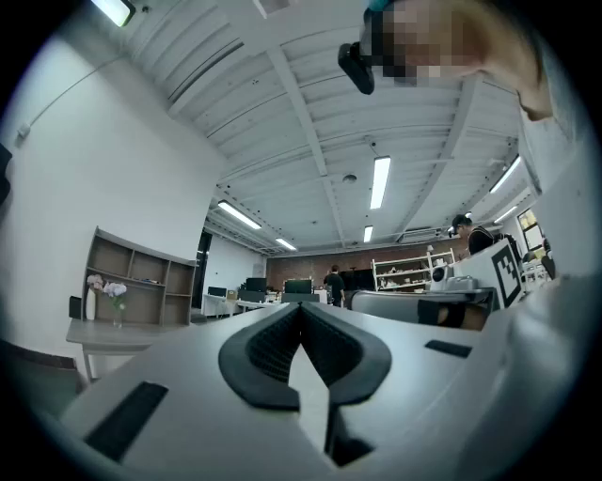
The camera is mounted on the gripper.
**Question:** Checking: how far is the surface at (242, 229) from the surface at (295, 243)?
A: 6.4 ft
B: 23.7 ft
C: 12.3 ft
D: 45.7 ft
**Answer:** A

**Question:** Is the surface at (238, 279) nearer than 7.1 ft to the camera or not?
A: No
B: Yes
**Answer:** A

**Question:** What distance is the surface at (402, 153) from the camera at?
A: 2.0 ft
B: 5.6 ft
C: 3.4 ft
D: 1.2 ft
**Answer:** B

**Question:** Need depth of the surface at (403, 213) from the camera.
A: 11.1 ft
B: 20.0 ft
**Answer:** A

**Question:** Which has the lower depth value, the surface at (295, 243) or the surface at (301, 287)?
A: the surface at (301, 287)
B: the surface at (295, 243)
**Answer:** A

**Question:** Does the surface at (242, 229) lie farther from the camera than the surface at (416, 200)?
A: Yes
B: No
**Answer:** A

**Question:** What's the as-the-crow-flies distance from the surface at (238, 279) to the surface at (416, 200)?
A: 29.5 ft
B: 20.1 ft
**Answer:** B

